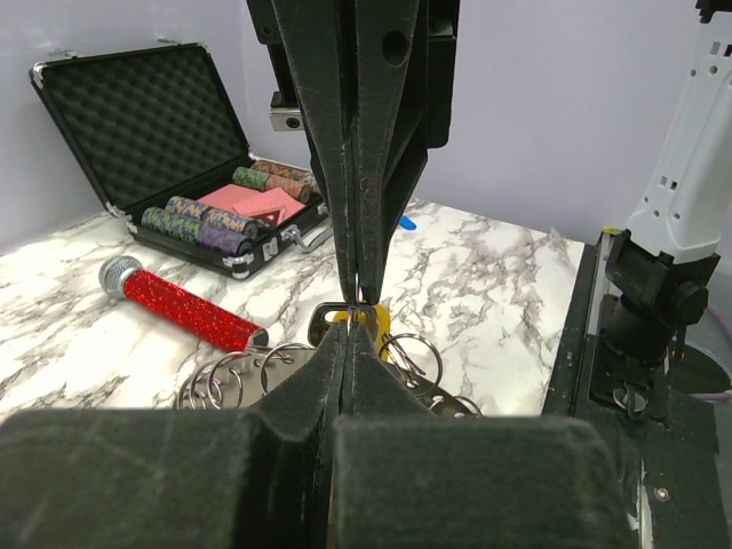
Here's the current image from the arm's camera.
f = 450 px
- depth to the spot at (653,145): 26.1 inches
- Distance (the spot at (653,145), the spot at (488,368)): 18.0 inches
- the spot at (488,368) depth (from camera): 19.0 inches
